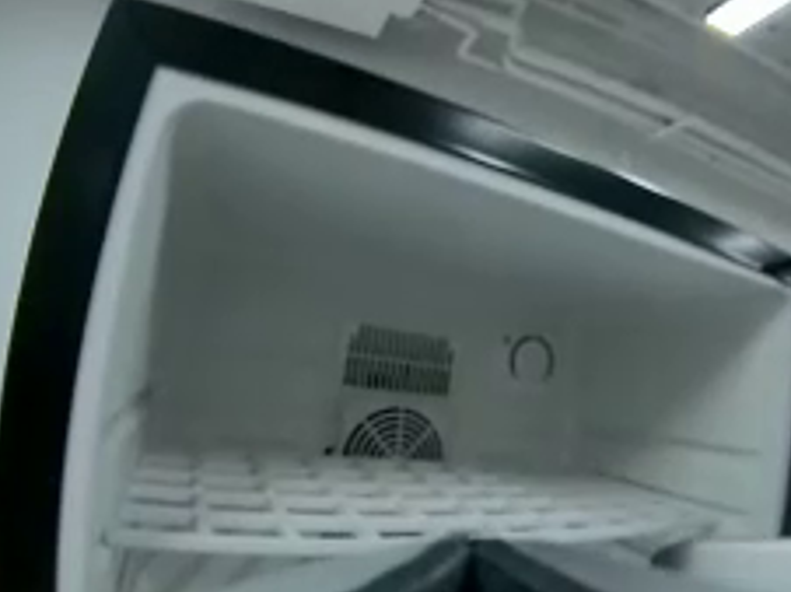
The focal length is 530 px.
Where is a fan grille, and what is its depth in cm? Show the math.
Location: (393, 429)
Edge pixels: (351, 432), (439, 432)
Apparent size = 439 - 351 = 88 px
Physical size: about 6.8 cm
Distance = focal length * physical size / apparent size = 530 * 6.8 / 88 = 41.0 cm
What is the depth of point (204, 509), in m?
0.208
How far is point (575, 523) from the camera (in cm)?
28.0
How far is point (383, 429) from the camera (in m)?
0.380
